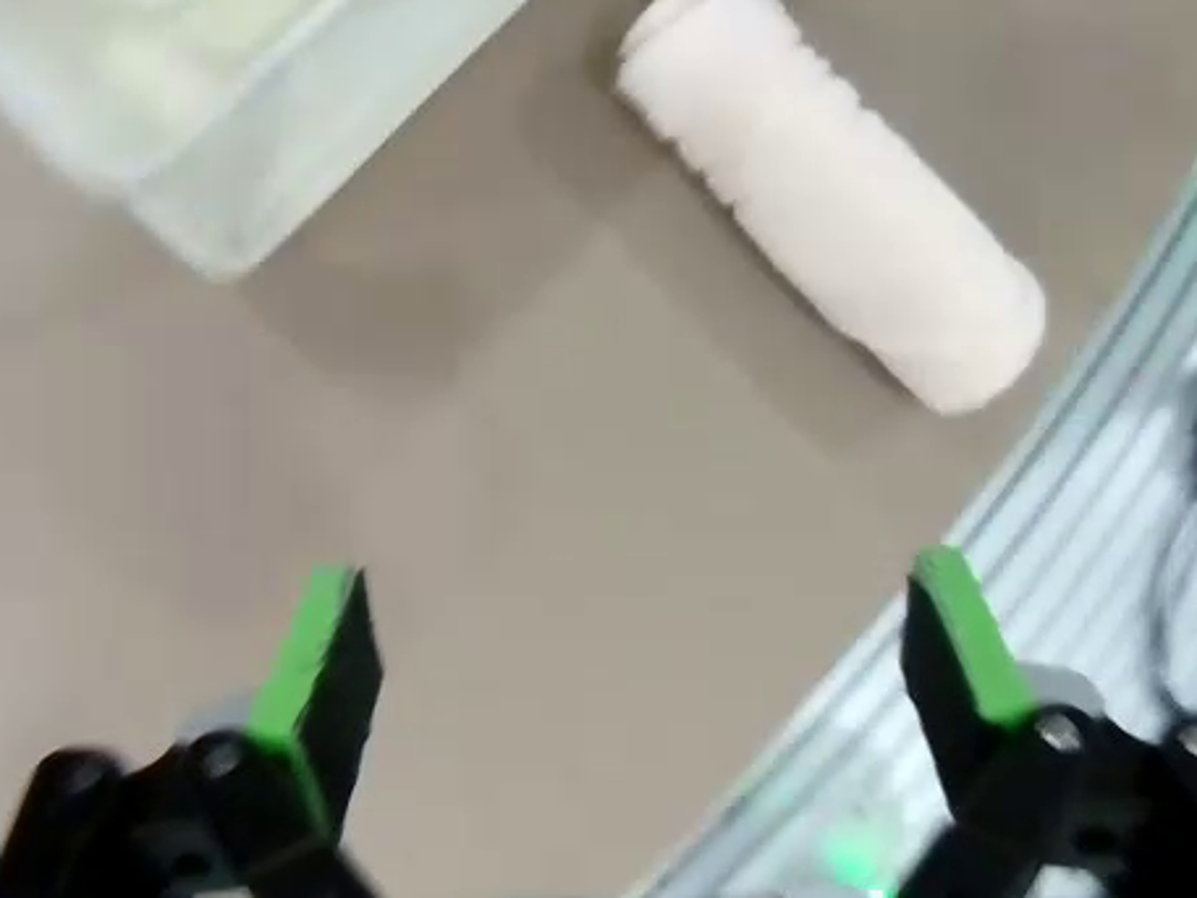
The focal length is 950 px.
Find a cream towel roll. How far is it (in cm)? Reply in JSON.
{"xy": [826, 187], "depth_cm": 36.5}
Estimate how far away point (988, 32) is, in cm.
45.3
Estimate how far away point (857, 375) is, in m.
0.422
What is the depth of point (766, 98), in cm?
36.3
